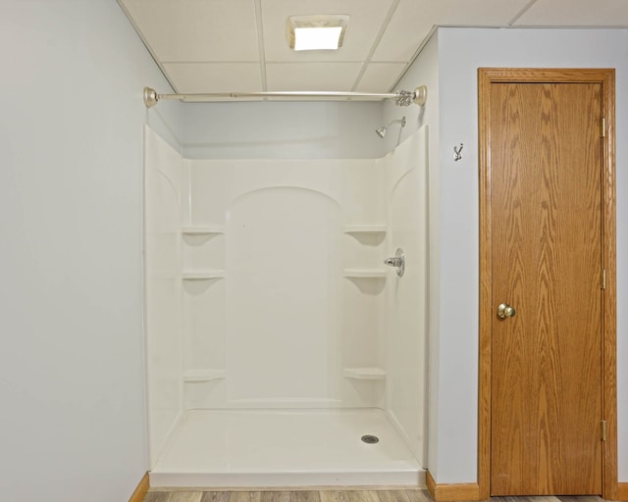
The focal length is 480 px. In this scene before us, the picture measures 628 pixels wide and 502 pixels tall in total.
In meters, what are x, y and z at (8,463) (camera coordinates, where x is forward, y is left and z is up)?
(1.29, 0.82, -0.57)

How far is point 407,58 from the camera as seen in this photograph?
278 centimetres

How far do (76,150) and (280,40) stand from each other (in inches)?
51.0

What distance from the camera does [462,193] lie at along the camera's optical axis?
2.39 m

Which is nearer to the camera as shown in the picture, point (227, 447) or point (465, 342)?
point (465, 342)

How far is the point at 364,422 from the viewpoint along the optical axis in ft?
11.0

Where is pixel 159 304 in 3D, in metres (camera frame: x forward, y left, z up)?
(2.79, 0.90, -0.31)

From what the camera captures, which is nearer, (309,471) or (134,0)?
(134,0)

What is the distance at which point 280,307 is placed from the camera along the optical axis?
3619 mm

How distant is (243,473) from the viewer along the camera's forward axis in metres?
2.55

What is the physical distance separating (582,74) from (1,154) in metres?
2.49

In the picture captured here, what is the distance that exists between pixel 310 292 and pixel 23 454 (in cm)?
243

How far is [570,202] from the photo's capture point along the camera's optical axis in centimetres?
239

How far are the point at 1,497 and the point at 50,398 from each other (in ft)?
1.01

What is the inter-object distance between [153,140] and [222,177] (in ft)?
3.02

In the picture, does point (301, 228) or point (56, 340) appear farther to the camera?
point (301, 228)

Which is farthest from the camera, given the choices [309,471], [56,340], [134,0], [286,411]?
[286,411]

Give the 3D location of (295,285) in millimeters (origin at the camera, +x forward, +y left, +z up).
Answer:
(3631, 138, -264)

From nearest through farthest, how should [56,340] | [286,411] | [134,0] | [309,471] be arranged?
[56,340] → [134,0] → [309,471] → [286,411]

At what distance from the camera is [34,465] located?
141 centimetres

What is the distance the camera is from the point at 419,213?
8.71 ft

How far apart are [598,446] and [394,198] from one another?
181 cm

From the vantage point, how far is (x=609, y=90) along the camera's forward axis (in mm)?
2369
